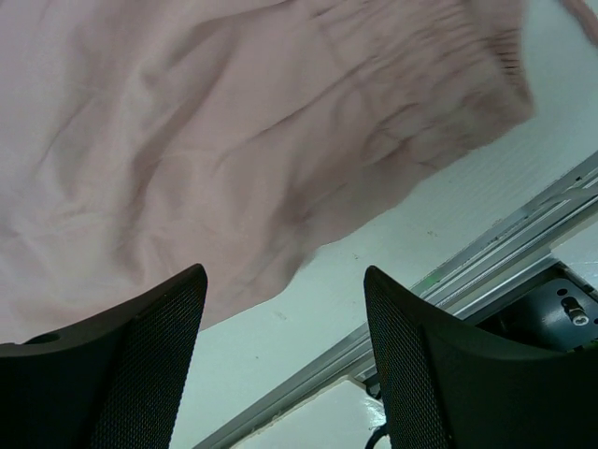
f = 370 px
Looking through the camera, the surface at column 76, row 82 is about 228 millimetres away.
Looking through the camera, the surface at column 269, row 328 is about 328 millimetres away.
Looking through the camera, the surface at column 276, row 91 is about 211 millimetres away.
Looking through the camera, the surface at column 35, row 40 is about 217 millimetres away.
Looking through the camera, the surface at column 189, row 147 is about 242 millimetres away.
